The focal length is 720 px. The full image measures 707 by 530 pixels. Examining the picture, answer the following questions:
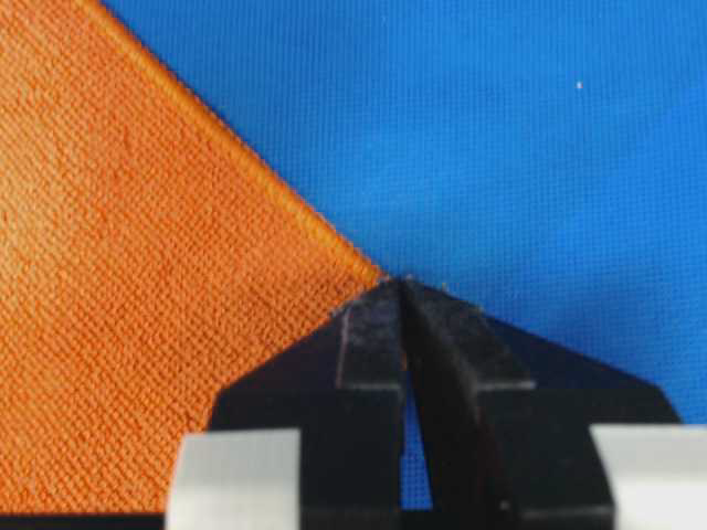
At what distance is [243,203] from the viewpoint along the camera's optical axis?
0.539 ft

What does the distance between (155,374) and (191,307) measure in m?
0.02

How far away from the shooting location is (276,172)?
0.17m

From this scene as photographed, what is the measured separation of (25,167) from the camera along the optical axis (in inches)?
6.35

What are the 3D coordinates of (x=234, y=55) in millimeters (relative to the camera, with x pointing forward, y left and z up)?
(161, 26, 49)

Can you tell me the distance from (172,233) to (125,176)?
0.057 feet

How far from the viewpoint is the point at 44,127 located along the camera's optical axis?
0.533 ft

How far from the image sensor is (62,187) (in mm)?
160

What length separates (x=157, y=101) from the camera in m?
0.16

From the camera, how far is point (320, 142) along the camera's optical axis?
0.17 meters

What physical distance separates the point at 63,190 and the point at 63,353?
1.43 inches

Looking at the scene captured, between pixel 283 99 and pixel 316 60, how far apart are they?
0.038ft

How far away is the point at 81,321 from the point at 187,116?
51 mm

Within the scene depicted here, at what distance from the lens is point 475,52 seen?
15.8 centimetres

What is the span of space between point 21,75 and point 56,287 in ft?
0.17

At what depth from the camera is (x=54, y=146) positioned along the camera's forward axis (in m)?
0.16

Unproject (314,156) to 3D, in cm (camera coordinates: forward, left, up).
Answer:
(16.9, 0.8, 2.8)

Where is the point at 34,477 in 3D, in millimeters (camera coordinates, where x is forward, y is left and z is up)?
(149, 65, -42)
